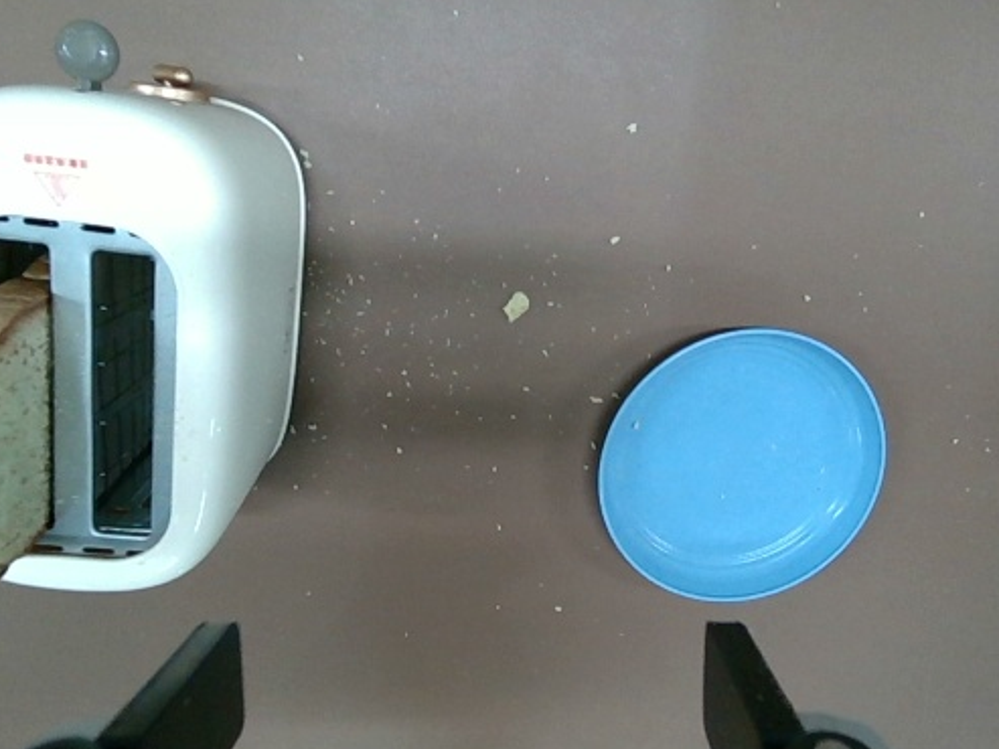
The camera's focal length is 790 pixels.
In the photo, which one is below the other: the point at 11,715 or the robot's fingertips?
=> The point at 11,715
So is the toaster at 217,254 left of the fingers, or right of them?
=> Left
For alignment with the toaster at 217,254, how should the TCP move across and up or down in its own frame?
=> Left 11.8 centimetres, up 8.5 centimetres
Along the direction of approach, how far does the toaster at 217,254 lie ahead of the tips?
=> About 17.0 centimetres
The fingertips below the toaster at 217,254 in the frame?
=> Yes
